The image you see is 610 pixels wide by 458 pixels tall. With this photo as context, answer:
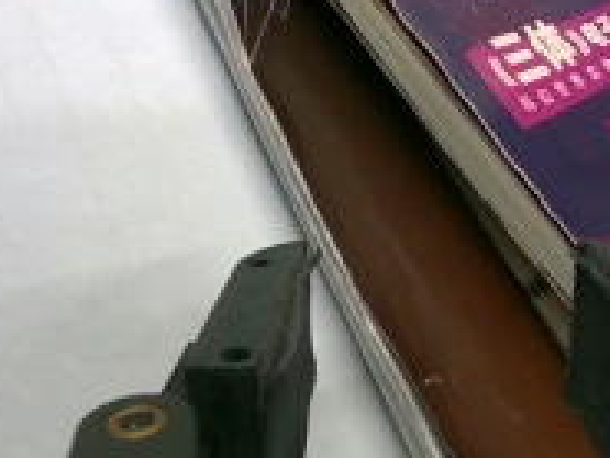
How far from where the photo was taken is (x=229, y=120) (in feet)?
0.553

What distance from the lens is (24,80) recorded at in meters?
0.157

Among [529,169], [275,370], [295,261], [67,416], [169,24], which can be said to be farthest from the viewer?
[169,24]

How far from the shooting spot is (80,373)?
12.6 cm

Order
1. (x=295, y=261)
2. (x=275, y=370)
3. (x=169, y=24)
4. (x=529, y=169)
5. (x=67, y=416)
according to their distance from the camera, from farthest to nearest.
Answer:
(x=169, y=24), (x=529, y=169), (x=67, y=416), (x=295, y=261), (x=275, y=370)

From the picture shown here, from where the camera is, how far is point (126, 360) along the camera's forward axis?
0.425 feet

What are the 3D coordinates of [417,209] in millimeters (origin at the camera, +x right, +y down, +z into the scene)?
(27, -5, 166)

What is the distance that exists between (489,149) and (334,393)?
6.3 cm

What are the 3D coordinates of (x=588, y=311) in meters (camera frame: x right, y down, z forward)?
(0.037, 0.011, 0.091)

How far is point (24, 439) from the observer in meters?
0.117

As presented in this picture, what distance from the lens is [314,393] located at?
0.137 metres

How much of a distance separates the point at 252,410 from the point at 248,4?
132 millimetres

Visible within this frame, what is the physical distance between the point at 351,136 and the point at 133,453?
0.386 ft

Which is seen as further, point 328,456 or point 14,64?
point 14,64

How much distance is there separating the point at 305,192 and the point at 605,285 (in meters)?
0.078

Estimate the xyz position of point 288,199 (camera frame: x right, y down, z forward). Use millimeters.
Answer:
(-3, -6, 160)

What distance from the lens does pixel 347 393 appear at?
13.9 centimetres

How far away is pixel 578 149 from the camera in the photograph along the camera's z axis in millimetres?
169

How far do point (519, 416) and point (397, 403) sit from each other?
1.10 inches

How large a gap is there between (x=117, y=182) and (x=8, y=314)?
0.035 meters

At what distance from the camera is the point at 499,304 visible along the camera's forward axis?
0.159 m

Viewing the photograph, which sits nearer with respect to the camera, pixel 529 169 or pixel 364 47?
pixel 529 169

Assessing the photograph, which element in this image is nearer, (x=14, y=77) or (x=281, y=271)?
(x=281, y=271)
